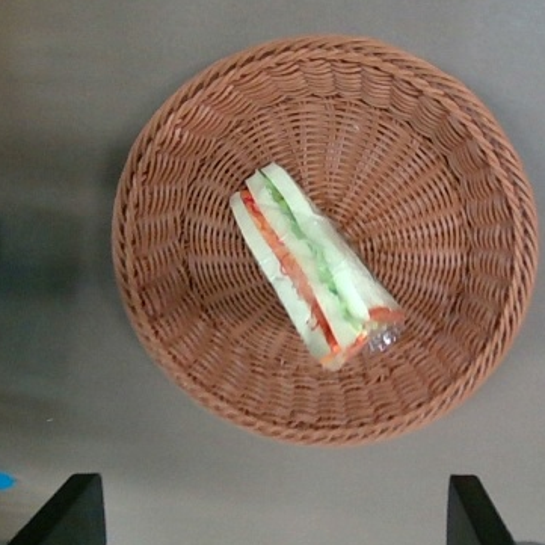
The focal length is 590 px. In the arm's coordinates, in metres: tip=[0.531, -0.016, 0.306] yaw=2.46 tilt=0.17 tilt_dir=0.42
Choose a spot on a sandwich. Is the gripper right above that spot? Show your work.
Sandwich: pixel (311, 270)
Where the gripper would land: (328, 274)
Gap right in the image ≈ -0.011 m
Gap up in the image ≈ 0.000 m
Image right, in the arm's axes = (cos(yaw), sin(yaw)) = (cos(2.46), sin(2.46)) = (-0.777, 0.630)
Image up, in the arm's axes = (-sin(yaw), cos(yaw)) = (-0.630, -0.777)
Move = gap right * image right + gap up * image up = -0.011 * (-0.777, 0.630) + 0.000 * (-0.630, -0.777) = (0.009, -0.007) m
Goal = tip + move = (0.531, -0.016) + (0.009, -0.007) = (0.540, -0.023) m
Distance to move = sqrt(0.009^2 + (-0.007)^2) = 0.011 m
Lined up (within 0.02 m)? 0.011 < 0.02, so yes
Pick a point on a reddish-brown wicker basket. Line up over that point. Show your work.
Reddish-brown wicker basket: pixel (471, 230)
Where the gripper would land: (328, 274)
Gap right in the image ≈ 0.101 m
Gap up in the image ≈ 0.009 m
Image right, in the arm's axes = (cos(yaw), sin(yaw)) = (cos(2.46), sin(2.46)) = (-0.777, 0.630)
Image up, in the arm's axes = (-sin(yaw), cos(yaw)) = (-0.630, -0.777)
Move = gap right * image right + gap up * image up = 0.101 * (-0.777, 0.630) + 0.009 * (-0.630, -0.777) = (-0.084, 0.057) m
Goal = tip + move = (0.531, -0.016) + (-0.084, 0.057) = (0.447, 0.041) m
Distance to move = sqrt((-0.084)^2 + 0.057^2) = 0.102 m
Lined up already (within 0.02 m)? 0.102 >= 0.02, so no
